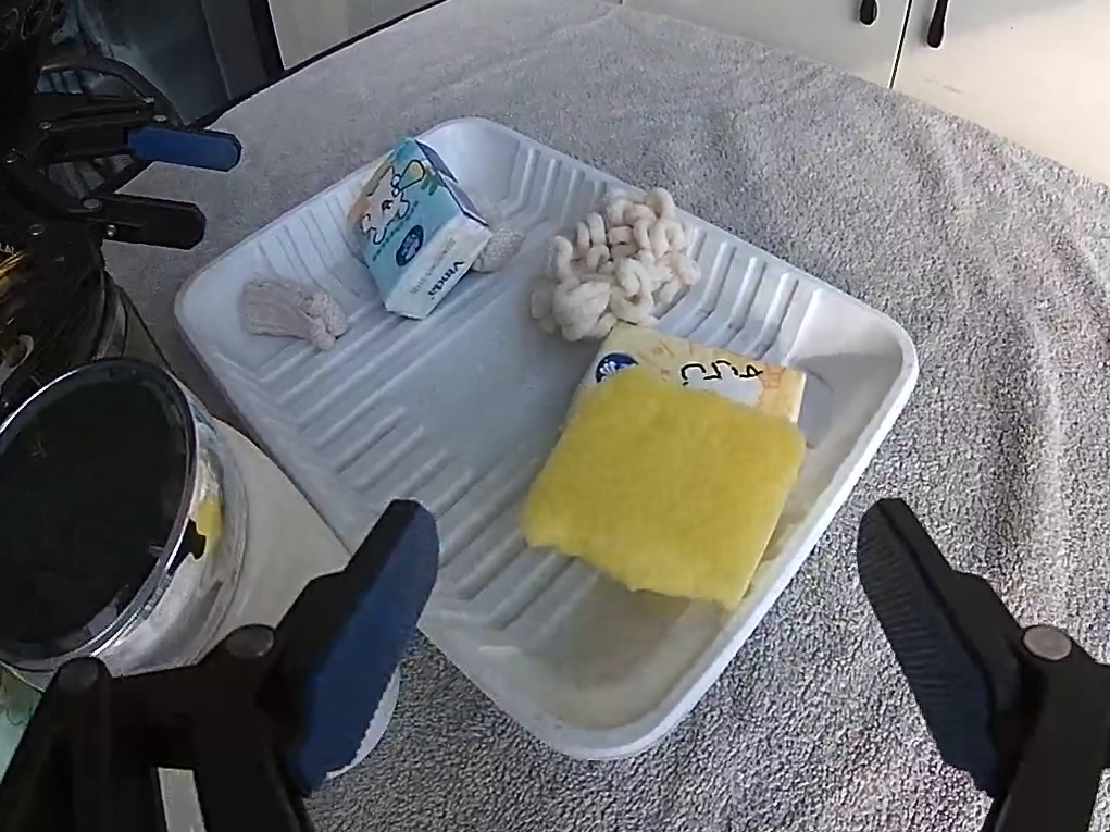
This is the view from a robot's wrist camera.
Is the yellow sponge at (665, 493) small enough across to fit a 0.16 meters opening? yep
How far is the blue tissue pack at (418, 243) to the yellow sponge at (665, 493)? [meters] Just about 0.155 meters.
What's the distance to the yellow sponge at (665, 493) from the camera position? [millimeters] Somewhere near 175 millimeters.
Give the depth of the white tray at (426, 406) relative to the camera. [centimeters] I'd estimate 25.2 centimeters.
